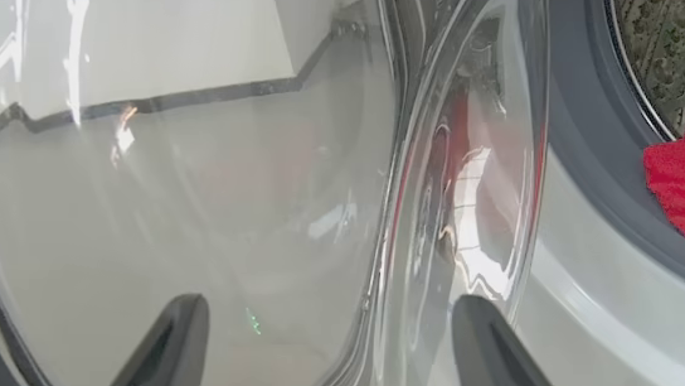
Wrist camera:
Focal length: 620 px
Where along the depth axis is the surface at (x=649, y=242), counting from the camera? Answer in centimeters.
About 39.7 cm from the camera.
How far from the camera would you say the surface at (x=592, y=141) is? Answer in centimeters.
Maybe 41.1 cm.
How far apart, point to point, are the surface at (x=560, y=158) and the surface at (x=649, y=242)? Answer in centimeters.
It comes to 7.6 cm.
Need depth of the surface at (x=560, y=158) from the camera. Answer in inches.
Around 16.6 in.
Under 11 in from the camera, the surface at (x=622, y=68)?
No.
